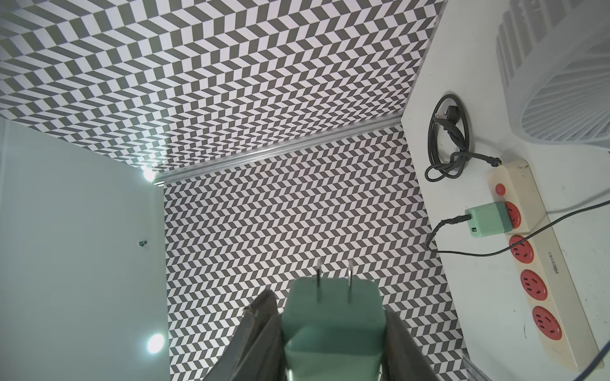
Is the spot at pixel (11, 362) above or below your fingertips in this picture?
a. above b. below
b
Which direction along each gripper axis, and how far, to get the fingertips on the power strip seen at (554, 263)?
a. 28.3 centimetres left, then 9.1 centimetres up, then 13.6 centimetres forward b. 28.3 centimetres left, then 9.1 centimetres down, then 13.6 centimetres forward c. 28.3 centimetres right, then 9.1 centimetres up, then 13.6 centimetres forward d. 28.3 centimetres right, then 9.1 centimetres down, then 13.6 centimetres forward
d
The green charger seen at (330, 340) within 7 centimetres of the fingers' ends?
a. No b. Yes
b
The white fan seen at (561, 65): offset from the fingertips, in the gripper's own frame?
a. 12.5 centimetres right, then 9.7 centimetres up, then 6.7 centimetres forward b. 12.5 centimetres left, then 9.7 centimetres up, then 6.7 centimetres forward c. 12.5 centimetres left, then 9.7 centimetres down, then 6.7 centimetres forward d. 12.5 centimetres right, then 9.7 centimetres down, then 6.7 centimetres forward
a
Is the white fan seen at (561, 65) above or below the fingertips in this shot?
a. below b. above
b
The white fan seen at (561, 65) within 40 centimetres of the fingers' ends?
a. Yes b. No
a
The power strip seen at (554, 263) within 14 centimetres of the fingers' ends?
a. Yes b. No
b
